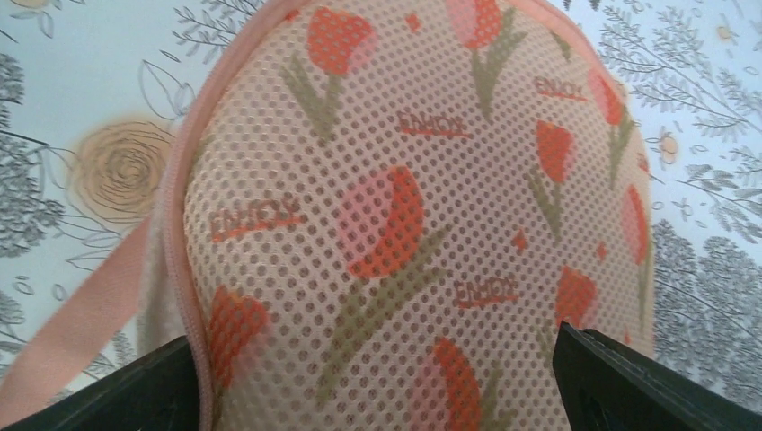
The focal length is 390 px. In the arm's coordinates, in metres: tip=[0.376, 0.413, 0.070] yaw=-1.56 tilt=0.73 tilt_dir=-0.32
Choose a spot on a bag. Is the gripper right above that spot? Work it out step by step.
Bag: at (401, 215)
Where the gripper would land: (390, 356)
Gap right in the picture ≈ 0.001 m
Gap up in the picture ≈ 0.035 m
Picture right, in the arm's axes = (cos(yaw), sin(yaw)) = (cos(-1.56), sin(-1.56)) = (0.011, -1.000)
Picture up, in the arm's axes = (-sin(yaw), cos(yaw)) = (1.000, 0.011)
Move = gap right * picture right + gap up * picture up = 0.001 * (0.011, -1.000) + 0.035 * (1.000, 0.011) = (0.035, -0.001) m
Target = tip + move = (0.376, 0.413) + (0.035, -0.001) = (0.411, 0.412) m
Length of the move = sqrt(0.035^2 + (-0.001)^2) = 0.035 m
Lined up (within 0.02 m)? 0.035 >= 0.02, so no
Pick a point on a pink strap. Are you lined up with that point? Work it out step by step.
Pink strap: at (75, 334)
Where the gripper would land: (390, 356)
Gap right in the picture ≈ -0.093 m
Gap up in the picture ≈ 0.004 m
Picture right, in the arm's axes = (cos(yaw), sin(yaw)) = (cos(-1.56), sin(-1.56)) = (0.011, -1.000)
Picture up, in the arm's axes = (-sin(yaw), cos(yaw)) = (1.000, 0.011)
Move = gap right * picture right + gap up * picture up = -0.093 * (0.011, -1.000) + 0.004 * (1.000, 0.011) = (0.003, 0.093) m
Target = tip + move = (0.376, 0.413) + (0.003, 0.093) = (0.379, 0.506) m
Length of the move = sqrt(0.003^2 + 0.093^2) = 0.093 m
Lined up (within 0.02 m)? 0.093 >= 0.02, so no
